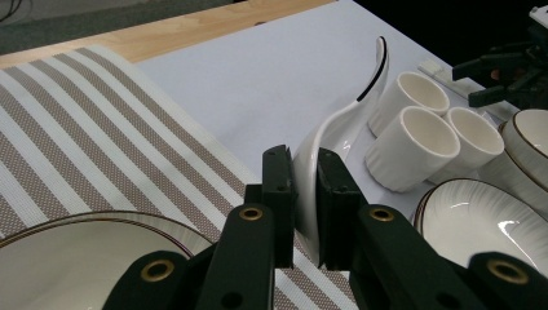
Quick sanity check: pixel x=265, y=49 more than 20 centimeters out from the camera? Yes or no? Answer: Yes
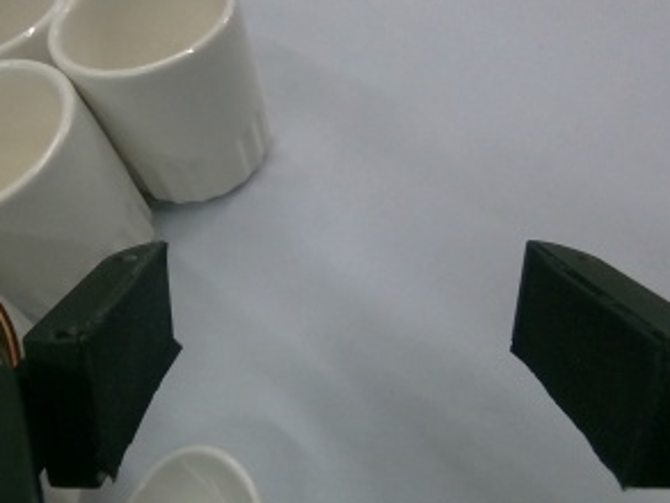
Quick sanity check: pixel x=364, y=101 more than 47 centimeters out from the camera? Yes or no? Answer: No
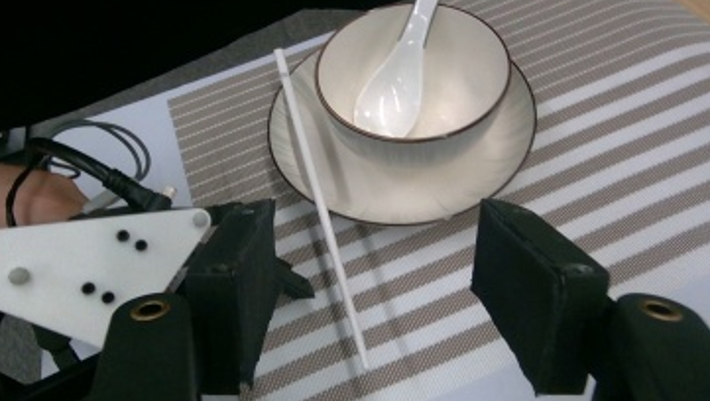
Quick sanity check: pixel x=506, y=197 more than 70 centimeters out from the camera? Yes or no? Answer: No
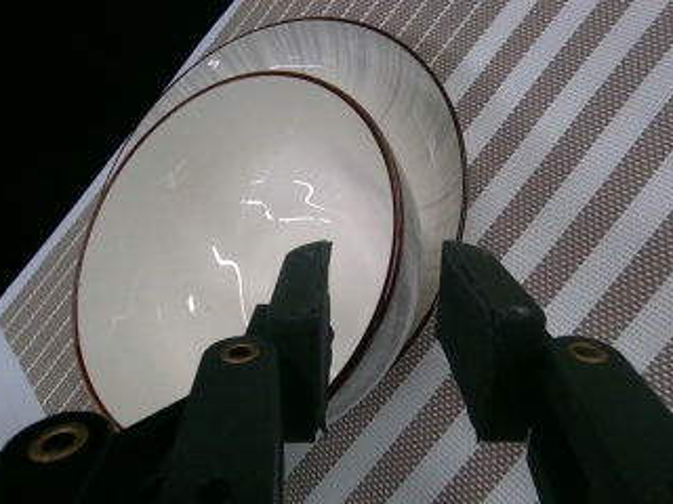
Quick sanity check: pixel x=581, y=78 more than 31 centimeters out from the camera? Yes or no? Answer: No
